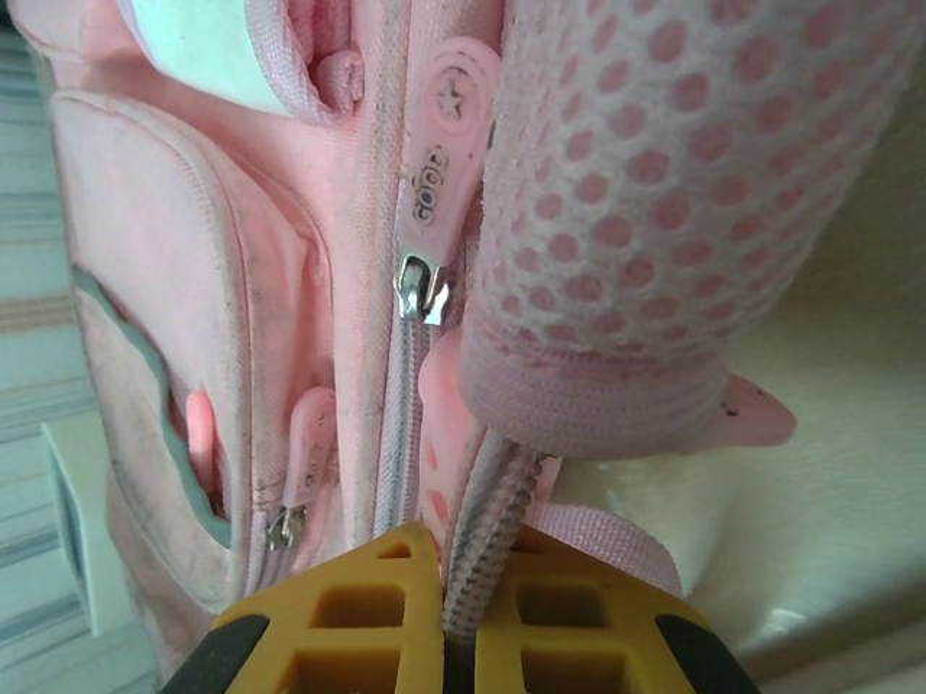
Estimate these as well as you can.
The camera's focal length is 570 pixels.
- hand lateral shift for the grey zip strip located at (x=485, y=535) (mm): 2 to the right
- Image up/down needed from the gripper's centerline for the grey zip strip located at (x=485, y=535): up
